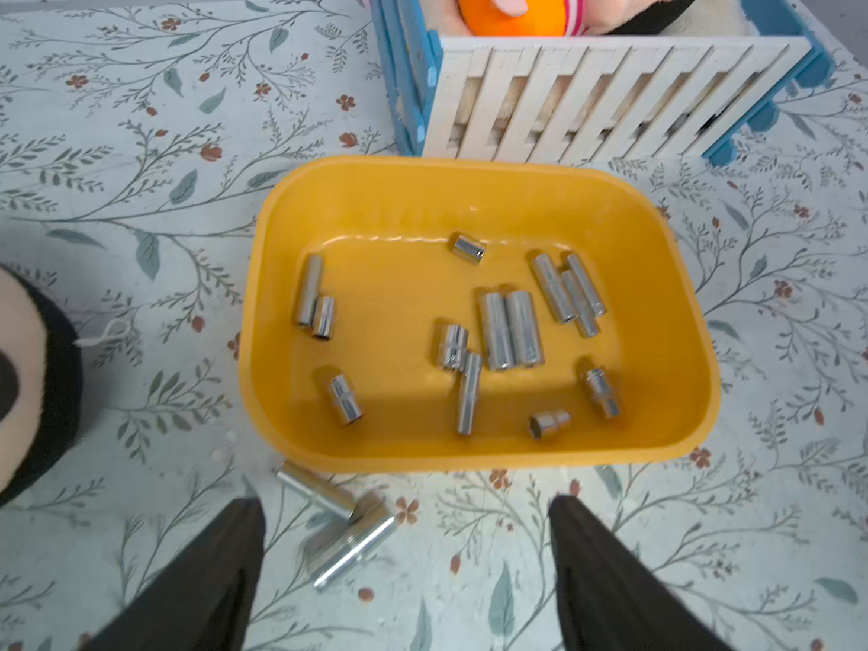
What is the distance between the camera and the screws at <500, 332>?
The screws at <500, 332> sits about 10.0in away.
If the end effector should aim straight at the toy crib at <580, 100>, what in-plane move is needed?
4.5in to the right and 2.9in up to line up with the toy crib at <580, 100>.
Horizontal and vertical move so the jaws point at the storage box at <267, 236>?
Shift 3.1in to the left and 0.7in up.
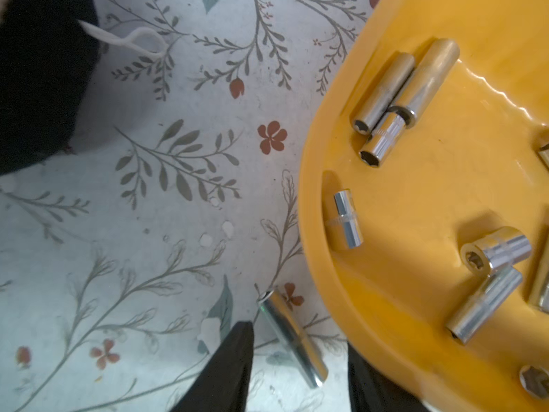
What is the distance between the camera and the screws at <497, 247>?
The screws at <497, 247> sits about 4.7in away.
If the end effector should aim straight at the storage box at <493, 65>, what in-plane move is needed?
3.9in to the right and 3.6in up to line up with the storage box at <493, 65>.
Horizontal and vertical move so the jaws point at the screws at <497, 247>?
Shift 3.9in to the right and 0.5in up.
